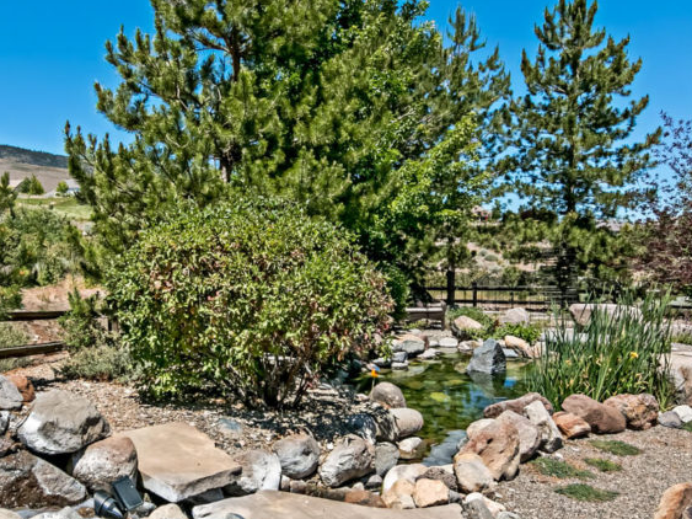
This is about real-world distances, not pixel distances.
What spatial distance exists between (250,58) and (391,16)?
289 inches

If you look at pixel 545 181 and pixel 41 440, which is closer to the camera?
pixel 41 440

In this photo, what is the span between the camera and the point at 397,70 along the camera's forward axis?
16.4 meters

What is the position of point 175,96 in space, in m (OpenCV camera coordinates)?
(-2.75, -2.61, 10.00)

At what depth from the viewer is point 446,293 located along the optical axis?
86.8 ft

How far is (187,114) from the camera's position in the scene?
33.1ft

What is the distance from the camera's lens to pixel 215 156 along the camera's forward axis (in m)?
10.4

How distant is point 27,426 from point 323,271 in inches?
128

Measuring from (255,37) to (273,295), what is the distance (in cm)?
555

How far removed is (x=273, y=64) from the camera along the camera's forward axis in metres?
11.1

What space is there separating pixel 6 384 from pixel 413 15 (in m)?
16.6

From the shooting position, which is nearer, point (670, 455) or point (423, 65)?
point (670, 455)

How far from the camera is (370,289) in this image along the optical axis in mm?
7199

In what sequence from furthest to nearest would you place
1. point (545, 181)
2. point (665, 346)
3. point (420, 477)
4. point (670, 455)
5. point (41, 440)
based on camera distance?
point (545, 181) > point (665, 346) > point (670, 455) > point (420, 477) > point (41, 440)

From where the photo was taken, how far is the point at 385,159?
523 inches

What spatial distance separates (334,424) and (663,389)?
5.03m

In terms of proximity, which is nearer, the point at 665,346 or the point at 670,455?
the point at 670,455

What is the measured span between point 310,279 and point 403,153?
505 inches

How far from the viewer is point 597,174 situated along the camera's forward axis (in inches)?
926

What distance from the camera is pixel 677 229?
72.3 feet

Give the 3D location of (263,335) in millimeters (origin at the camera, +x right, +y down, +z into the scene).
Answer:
(-884, 796, 6682)

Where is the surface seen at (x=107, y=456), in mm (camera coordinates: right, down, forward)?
(-1892, 1561, 4857)

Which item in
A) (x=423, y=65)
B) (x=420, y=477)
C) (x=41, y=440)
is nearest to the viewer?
(x=41, y=440)
